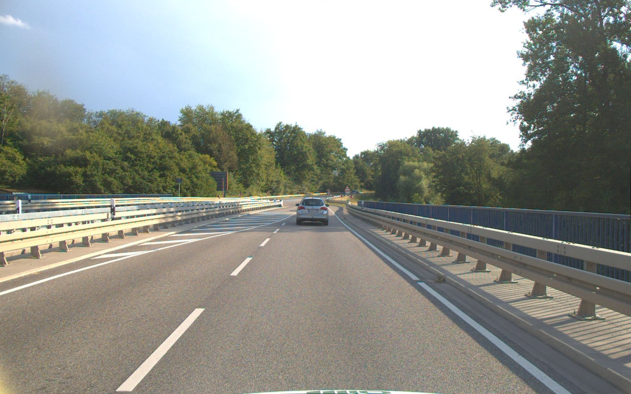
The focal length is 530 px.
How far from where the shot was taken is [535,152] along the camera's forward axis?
45692mm

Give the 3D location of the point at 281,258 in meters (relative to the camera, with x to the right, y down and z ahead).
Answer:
(-0.99, 1.53, 13.23)

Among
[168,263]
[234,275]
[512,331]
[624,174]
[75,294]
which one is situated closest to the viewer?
[512,331]

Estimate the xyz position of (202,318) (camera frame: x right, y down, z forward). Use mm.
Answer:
(-1471, 1474, 6591)

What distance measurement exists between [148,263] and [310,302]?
5.66m

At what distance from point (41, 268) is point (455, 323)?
7.99 meters

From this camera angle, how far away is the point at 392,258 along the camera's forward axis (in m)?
13.5

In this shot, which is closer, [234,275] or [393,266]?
[234,275]

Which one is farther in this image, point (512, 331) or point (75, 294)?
point (75, 294)

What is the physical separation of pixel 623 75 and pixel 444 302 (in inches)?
2049

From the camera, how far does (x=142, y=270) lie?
1074cm

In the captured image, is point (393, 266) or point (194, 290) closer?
point (194, 290)

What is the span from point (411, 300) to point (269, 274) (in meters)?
3.38

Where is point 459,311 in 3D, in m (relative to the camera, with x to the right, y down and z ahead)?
(1.85, 1.50, 7.09)

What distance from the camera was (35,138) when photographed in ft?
246

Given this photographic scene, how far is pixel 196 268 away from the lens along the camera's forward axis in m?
11.2

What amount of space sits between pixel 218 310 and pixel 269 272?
3.63 meters

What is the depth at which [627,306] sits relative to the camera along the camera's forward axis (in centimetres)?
517

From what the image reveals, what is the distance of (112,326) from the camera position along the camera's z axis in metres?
6.07

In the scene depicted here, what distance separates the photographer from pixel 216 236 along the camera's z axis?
19954mm

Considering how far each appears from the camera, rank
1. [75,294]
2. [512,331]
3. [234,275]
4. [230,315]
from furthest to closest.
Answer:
[234,275]
[75,294]
[230,315]
[512,331]

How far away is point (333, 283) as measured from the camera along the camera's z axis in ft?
31.2

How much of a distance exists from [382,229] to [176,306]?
57.4ft
